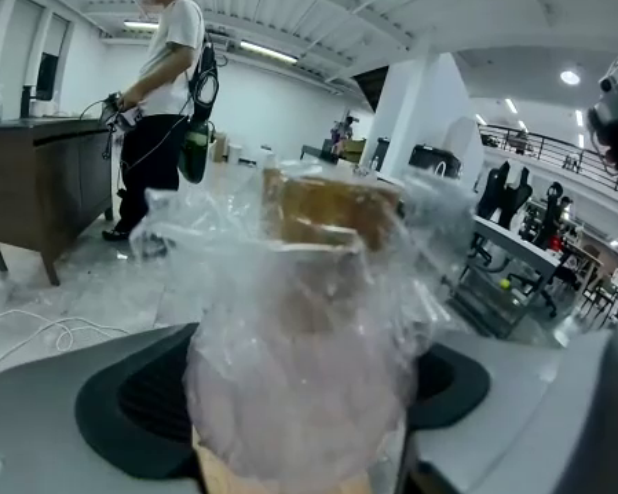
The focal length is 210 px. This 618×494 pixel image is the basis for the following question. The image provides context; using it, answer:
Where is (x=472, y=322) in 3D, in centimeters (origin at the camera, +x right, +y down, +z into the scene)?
(140.5, 67.4, 151.6)

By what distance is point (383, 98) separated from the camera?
9.801 ft

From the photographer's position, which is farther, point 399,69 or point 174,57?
point 399,69

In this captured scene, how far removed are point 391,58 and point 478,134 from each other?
11.312 feet

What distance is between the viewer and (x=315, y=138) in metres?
5.642

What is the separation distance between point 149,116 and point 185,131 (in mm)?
207

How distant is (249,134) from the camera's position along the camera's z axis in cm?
494.7

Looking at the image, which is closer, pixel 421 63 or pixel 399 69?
pixel 421 63

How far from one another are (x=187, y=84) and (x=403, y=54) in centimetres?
335.1

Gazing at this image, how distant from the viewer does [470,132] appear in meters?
2.874

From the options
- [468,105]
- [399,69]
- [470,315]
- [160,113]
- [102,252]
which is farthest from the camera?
[468,105]

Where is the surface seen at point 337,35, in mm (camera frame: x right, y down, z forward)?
(574, -3678, 2573)

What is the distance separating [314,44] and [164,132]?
156.09 inches

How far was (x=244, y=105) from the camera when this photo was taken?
448.8cm

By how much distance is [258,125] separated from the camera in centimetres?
490.7

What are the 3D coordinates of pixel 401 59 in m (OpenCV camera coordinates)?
(1.565, -2.995, 2.474)

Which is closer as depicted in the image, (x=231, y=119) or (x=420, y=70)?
(x=420, y=70)

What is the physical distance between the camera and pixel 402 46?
7.029ft

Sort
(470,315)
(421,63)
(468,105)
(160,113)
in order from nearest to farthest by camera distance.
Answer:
1. (160,113)
2. (470,315)
3. (421,63)
4. (468,105)

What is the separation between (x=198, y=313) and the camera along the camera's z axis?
890 millimetres

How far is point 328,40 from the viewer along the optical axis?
2.840 metres

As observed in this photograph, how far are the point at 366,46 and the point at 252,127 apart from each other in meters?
3.411

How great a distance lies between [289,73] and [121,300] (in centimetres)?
582.8
